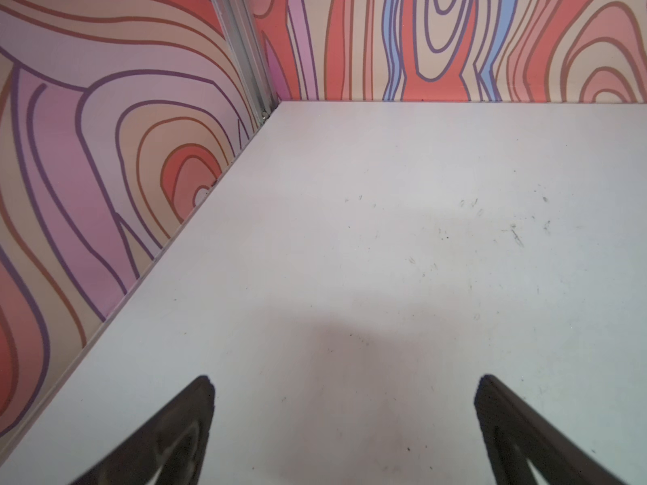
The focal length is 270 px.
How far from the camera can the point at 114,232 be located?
297 millimetres

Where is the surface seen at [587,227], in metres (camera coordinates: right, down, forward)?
(0.211, -0.011, 0.199)

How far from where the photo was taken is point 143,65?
0.980ft

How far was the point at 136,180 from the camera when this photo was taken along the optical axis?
311 mm

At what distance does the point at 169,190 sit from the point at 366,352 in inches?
11.86

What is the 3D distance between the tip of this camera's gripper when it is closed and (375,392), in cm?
8.3

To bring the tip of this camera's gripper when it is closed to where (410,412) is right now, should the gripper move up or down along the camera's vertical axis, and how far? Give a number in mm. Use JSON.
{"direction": "down", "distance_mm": 43}

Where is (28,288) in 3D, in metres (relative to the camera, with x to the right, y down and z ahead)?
(-0.240, 0.035, 0.244)

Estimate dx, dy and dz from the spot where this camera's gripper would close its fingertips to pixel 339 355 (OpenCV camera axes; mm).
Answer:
(5, 21, 88)

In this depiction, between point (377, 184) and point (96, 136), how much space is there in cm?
27.2

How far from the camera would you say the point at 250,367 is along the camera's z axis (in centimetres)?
19.1

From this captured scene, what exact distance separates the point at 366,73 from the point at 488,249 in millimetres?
310

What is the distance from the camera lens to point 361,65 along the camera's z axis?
388 millimetres

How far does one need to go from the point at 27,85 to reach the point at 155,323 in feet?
0.643

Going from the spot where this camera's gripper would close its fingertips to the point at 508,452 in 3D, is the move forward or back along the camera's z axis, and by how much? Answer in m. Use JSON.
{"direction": "back", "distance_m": 0.018}

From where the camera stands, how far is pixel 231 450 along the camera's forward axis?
0.539 feet

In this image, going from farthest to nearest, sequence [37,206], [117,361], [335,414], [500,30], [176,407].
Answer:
[500,30]
[37,206]
[117,361]
[335,414]
[176,407]

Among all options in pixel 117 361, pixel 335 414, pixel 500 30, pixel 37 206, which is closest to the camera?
pixel 335 414

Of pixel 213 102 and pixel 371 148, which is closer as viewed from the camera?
pixel 371 148

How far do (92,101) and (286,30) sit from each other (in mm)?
262

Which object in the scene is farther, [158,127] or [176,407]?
[158,127]

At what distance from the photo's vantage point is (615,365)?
0.476 feet

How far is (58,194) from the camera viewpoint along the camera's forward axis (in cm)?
25.2

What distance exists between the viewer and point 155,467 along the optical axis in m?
0.079

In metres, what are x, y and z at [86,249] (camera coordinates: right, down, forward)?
(-0.224, 0.006, 0.278)

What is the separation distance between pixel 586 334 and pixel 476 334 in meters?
0.065

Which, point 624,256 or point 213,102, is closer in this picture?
point 624,256
